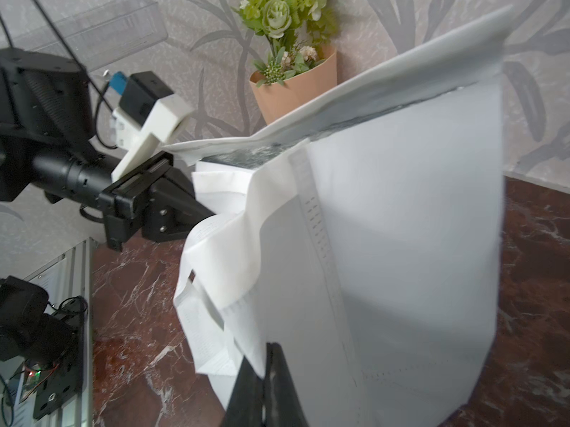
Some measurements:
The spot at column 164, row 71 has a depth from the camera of 0.58 meters.
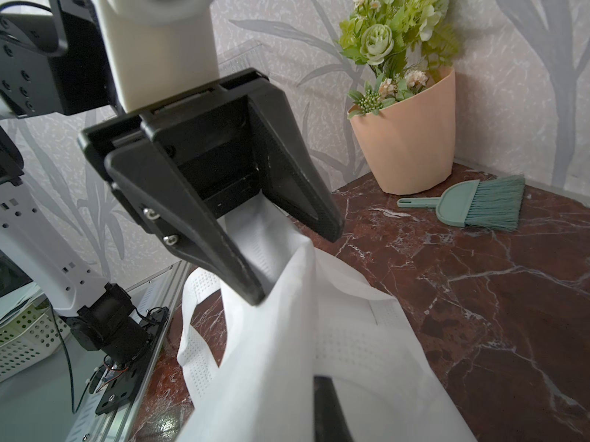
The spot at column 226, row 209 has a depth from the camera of 0.16 meters.
